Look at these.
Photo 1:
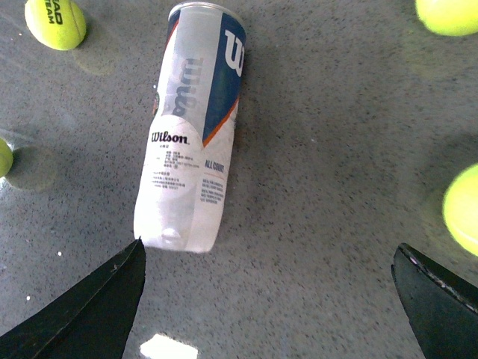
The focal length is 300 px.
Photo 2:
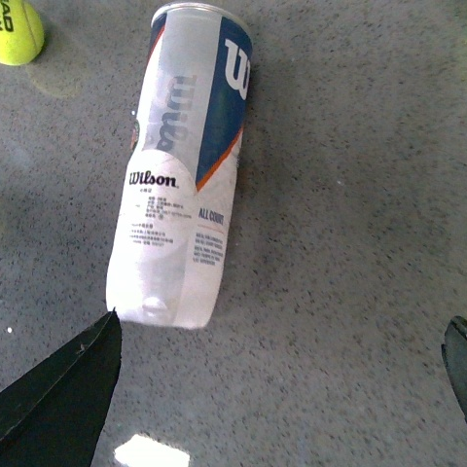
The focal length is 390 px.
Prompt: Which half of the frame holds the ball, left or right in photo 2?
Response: Left

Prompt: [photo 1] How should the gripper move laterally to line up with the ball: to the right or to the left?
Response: Left

